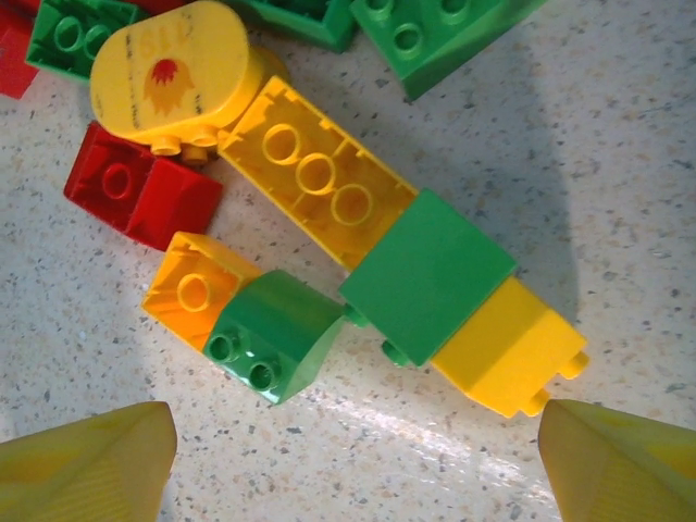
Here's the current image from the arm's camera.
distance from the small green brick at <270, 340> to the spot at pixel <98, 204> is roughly 3.5 inches
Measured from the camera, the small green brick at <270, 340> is 5.2 inches away.
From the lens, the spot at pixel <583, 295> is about 5.2 inches away.
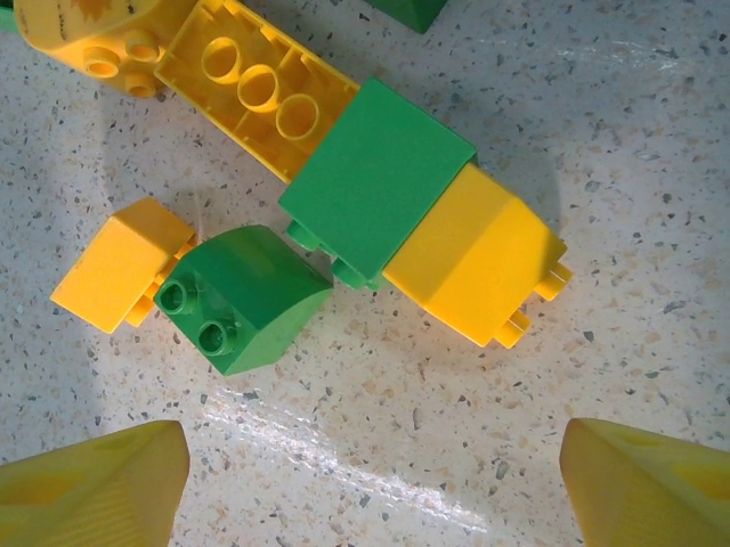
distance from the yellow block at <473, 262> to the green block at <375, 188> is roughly 1.1 inches
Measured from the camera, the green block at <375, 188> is 4.0 inches away.
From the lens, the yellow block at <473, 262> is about 3.8 inches away.
